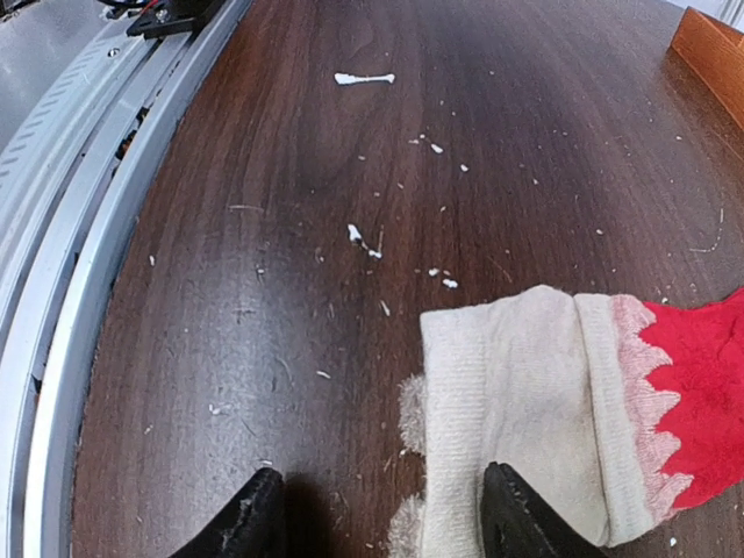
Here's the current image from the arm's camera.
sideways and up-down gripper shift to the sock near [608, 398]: Right by 6.4cm and up by 1.7cm.
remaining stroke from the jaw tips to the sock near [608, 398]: 1.1cm.
